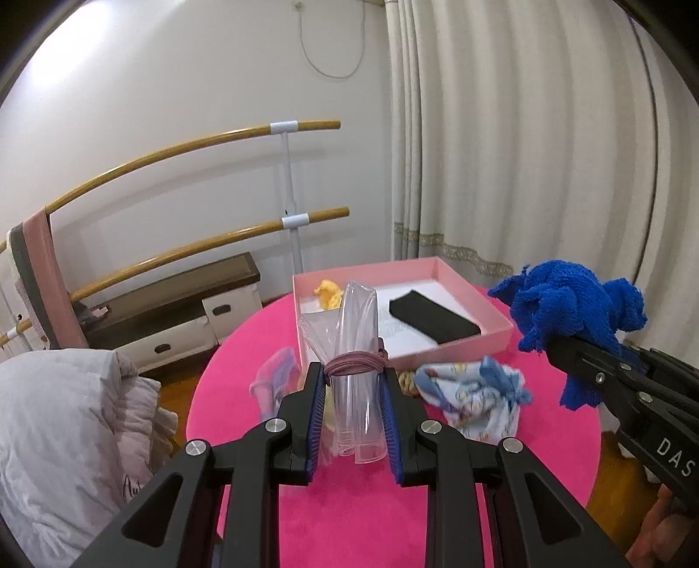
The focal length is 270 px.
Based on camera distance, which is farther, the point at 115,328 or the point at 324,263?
the point at 324,263

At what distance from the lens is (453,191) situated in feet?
4.23

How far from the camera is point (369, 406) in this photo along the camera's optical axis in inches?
4.50

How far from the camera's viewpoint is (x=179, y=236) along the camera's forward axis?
1.33m

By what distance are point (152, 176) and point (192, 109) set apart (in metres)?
0.42

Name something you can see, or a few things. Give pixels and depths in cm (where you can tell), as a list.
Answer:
- round pink table [358,507]: 23.0 cm
- clear plastic pouch [356,332]
- open pink box [489,345]
- low dark bench [175,296]: 123.1 cm
- grey-white padded garment [66,437]

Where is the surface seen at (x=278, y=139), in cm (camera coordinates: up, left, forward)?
(92.8, 41.3, 132.1)

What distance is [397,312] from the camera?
0.50 metres

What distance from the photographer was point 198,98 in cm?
99.4

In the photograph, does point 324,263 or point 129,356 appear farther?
point 324,263

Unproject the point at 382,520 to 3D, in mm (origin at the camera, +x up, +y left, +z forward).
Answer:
(-220, -32, 215)

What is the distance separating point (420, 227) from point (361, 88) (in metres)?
1.01

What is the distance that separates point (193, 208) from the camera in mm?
1300

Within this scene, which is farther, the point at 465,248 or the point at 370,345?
the point at 465,248

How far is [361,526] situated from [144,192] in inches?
65.70

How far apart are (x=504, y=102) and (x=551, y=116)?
0.767 feet

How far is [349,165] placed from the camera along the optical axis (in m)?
1.63

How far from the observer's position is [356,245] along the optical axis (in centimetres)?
196.3
